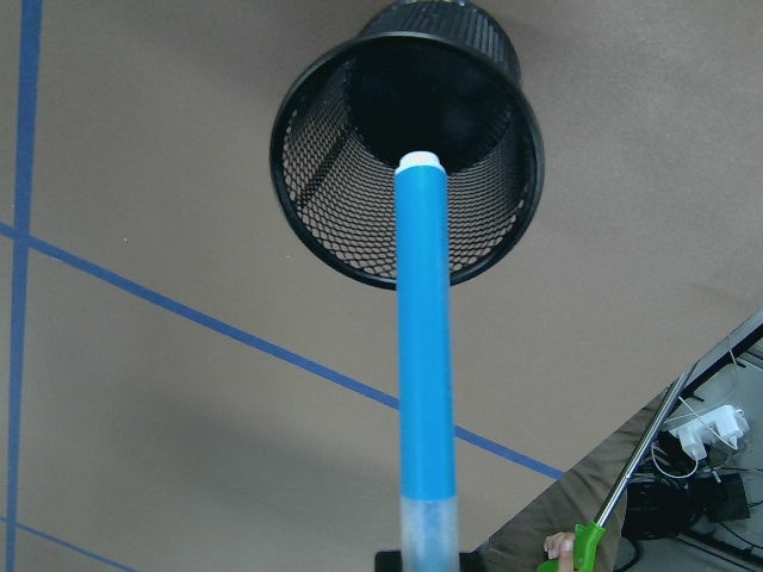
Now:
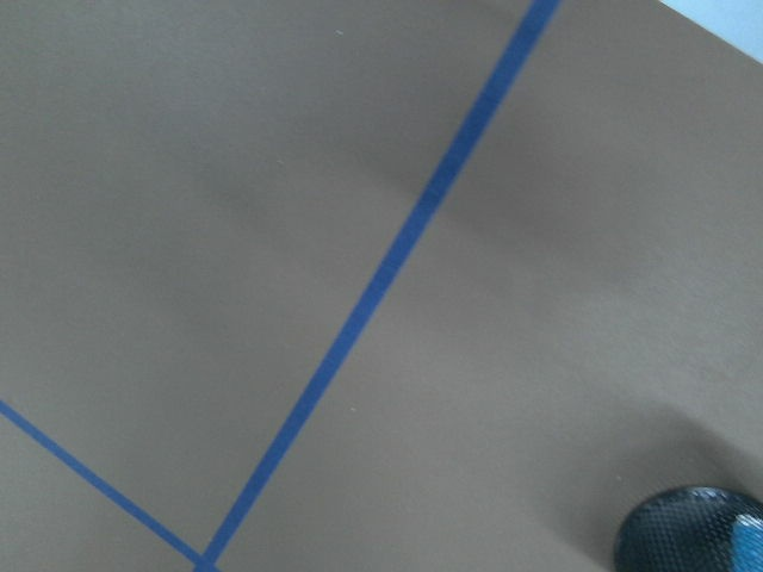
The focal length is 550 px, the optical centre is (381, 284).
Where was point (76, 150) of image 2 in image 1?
out of view
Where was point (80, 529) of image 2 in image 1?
out of view
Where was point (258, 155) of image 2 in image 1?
out of view
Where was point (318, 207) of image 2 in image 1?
out of view
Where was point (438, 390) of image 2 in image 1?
out of view
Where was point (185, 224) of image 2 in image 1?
out of view
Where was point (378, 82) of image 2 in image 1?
out of view
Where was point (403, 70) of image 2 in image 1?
out of view
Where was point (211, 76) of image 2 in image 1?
out of view
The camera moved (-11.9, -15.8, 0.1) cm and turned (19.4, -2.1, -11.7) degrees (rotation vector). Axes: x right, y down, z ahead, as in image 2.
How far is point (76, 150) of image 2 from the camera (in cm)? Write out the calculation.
Same point in image 1: out of view, so can't triangulate
Estimated depth ~ 32.1 cm
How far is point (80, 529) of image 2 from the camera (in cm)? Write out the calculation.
Same point in image 1: out of view, so can't triangulate
Estimated depth ~ 38.5 cm
